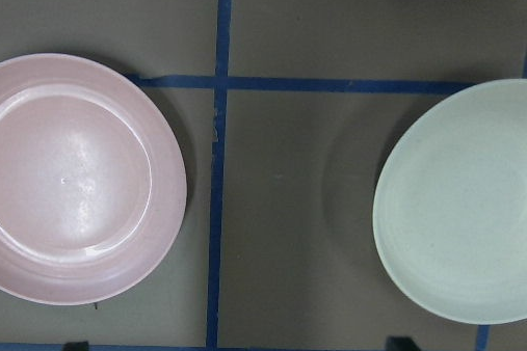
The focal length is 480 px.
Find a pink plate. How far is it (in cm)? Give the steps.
Location: (56, 171)
Edge pixels: (57, 54), (57, 303)
Size in the image = 303 - 54 = 249 px
True size ≈ 20.8 cm
Depth = focal length * true size / size in the image = 480 * 20.8 / 249 = 40.1 cm
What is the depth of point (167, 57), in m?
0.38
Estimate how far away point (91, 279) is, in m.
0.41
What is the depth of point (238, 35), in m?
0.38
